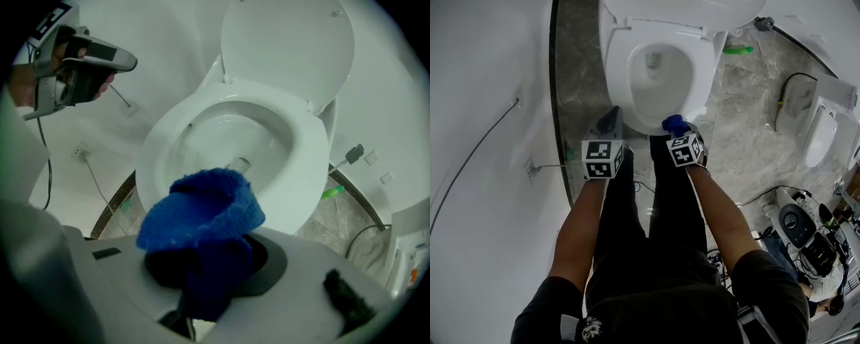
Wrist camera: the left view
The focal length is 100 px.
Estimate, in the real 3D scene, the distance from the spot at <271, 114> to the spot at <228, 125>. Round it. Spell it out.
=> fifteen centimetres
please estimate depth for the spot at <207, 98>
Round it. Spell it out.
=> twenty-five centimetres
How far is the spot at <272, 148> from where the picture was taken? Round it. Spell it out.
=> thirty-one centimetres
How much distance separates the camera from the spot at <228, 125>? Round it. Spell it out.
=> thirty-four centimetres
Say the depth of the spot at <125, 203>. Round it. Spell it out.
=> fifty-five centimetres
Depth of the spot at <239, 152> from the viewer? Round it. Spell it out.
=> forty-one centimetres
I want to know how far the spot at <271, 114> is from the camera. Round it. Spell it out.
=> twenty-three centimetres
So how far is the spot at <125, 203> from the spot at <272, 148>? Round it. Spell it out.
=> eighty-nine centimetres
